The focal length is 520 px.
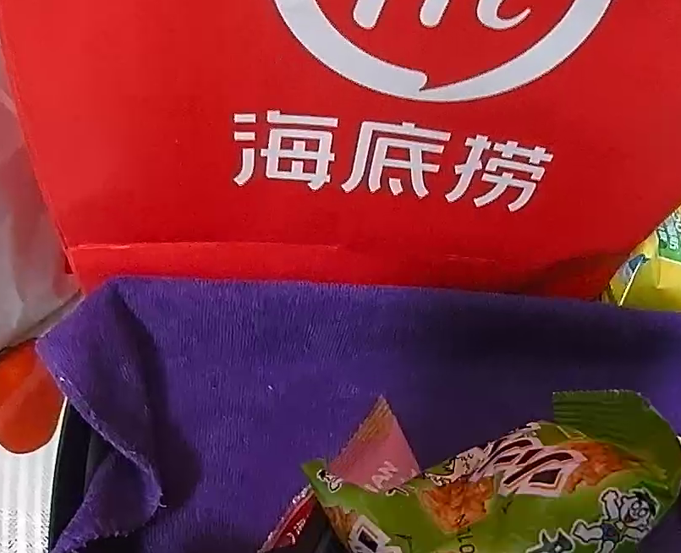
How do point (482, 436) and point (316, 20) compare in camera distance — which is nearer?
point (316, 20)

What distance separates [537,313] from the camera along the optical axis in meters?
0.19

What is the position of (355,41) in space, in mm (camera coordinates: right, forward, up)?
(1, 122, 60)

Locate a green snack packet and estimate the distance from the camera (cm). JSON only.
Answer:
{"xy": [497, 544], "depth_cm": 7.5}

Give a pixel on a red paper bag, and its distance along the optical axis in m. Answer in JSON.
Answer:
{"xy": [303, 36], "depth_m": 0.120}

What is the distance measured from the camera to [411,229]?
173mm

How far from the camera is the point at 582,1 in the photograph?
0.11m

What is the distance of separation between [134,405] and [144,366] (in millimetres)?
16

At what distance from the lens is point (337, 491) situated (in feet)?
0.32

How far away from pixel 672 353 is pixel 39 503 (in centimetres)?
27.8

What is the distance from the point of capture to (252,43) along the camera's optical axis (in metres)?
0.12

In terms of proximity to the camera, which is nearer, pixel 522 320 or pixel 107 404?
pixel 107 404

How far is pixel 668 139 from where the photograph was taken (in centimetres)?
13.8

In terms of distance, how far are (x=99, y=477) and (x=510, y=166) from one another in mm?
158

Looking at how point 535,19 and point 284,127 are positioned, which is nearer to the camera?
point 535,19

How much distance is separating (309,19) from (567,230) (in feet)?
0.37

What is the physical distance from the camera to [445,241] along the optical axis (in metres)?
0.18

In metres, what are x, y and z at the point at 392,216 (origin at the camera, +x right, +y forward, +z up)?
(0.017, 0.169, 0.019)

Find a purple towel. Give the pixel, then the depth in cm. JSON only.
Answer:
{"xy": [387, 375], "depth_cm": 19.7}

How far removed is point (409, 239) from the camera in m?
0.18
